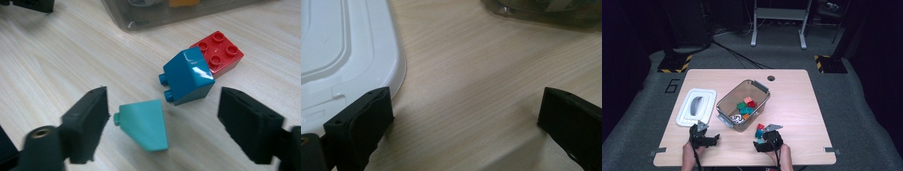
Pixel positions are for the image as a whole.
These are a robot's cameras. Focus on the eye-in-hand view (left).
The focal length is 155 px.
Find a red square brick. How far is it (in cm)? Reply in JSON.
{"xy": [218, 53], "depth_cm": 12.6}
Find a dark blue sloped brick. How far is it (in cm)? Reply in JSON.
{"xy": [186, 75], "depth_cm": 11.2}
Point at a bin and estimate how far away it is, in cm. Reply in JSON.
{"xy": [170, 13], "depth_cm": 16.1}
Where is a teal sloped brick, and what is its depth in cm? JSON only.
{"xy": [145, 123], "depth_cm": 9.9}
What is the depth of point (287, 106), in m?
0.122
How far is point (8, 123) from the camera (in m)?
0.146
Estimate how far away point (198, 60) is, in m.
0.112
